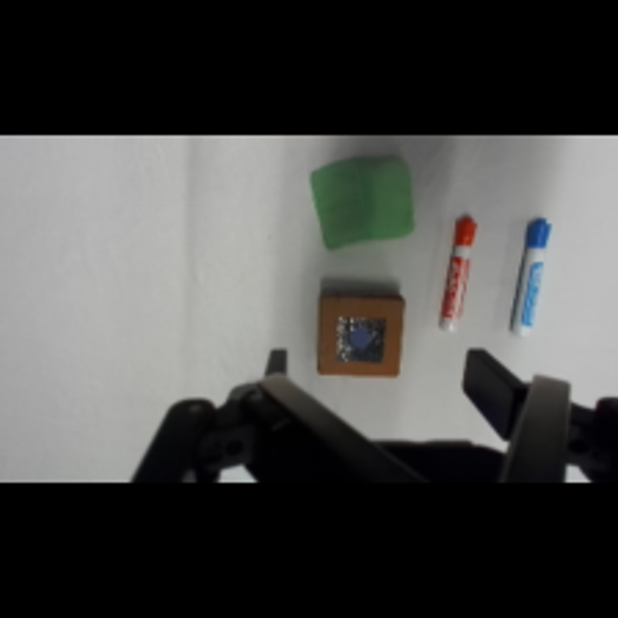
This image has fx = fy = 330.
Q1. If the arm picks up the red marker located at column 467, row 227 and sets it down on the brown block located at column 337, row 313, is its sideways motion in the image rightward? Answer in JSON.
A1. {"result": "no"}

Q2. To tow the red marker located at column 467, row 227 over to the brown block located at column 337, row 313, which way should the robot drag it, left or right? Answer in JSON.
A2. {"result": "left"}

